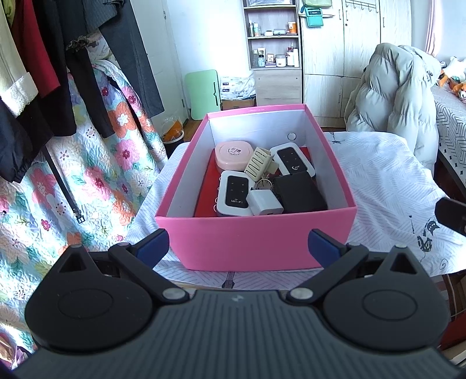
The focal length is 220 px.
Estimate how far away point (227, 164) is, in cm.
37.1
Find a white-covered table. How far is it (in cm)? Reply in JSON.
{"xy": [387, 187], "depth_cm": 32.4}
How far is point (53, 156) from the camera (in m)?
0.584
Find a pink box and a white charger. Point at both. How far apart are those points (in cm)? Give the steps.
Pink box: at (256, 239), depth: about 20.8 cm
White charger: at (264, 203), depth: about 29.8 cm
Difference in the image plane: about 3.3 cm
Depth difference = 29.8 - 20.8 = 9.0 cm
Total distance = sqrt(difference in the image plane^2 + depth difference^2) = sqrt(3.3^2 + 9.0^2) = 9.6 cm
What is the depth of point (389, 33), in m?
1.214
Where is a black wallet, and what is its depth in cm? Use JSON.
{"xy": [300, 191], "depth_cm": 31.8}
